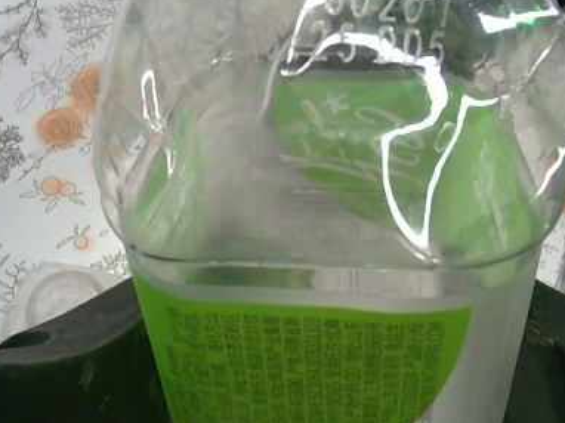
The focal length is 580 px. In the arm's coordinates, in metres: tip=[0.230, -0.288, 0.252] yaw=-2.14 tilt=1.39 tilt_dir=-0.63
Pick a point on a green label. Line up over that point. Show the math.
Green label: at (284, 394)
Going straight down, the gripper lands at: (211, 374)
Offset right in the image ≈ -0.027 m, ignoring height (the point only appears right of the landing spot because of the viewpoint)
Offset up in the image ≈ -0.048 m
Image right, in the arm's axes = (cos(yaw), sin(yaw)) = (cos(-2.14), sin(-2.14)) = (-0.539, -0.842)
Image up, in the arm's axes = (-sin(yaw), cos(yaw)) = (0.842, -0.539)
Move = offset right × image right + offset up × image up = -0.027 × (-0.539, -0.842) + (-0.048) × (0.842, -0.539) = (-0.026, 0.049) m
Goal = tip + move = (0.230, -0.288) + (-0.026, 0.049) = (0.204, -0.239) m
Length of the move = √((-0.026)² + 0.049²) = 0.055 m
Lined up before moving (within 0.02 m)? 0.055 ≥ 0.02, so no
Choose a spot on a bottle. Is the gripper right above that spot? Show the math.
Bottle: at (343, 105)
Going straight down, the gripper lands at: (211, 374)
Offset right in the image ≈ -0.028 m, ignoring height (the point only appears right of the landing spot because of the viewpoint)
Offset up in the image ≈ -0.024 m, ignoring height (the point only appears above the landing spot because of the viewpoint)
Image right, in the arm's axes = (cos(yaw), sin(yaw)) = (cos(-2.14), sin(-2.14)) = (-0.539, -0.842)
Image up, in the arm's axes = (-sin(yaw), cos(yaw)) = (0.842, -0.539)
Move = offset right × image right + offset up × image up = -0.028 × (-0.539, -0.842) + (-0.024) × (0.842, -0.539) = (-0.005, 0.037) m
Goal = tip + move = (0.230, -0.288) + (-0.005, 0.037) = (0.225, -0.251) m
Length of the move = √((-0.005)² + 0.037²) = 0.037 m
Lined up (within 0.02 m)? 0.037 ≥ 0.02, so no
